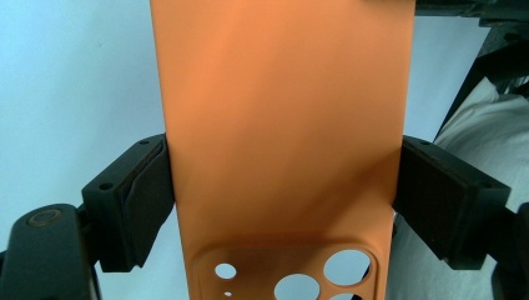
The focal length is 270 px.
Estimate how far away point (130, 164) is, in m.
0.07
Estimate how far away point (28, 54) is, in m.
0.16
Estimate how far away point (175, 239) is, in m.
0.19
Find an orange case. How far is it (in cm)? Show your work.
Location: (283, 71)
Edge pixels: (170, 150), (399, 150)
Size in the image = 399 - 170 = 229 px
True size: about 6.9 cm
Distance = focal length * true size / size in the image = 270 * 6.9 / 229 = 8.1 cm
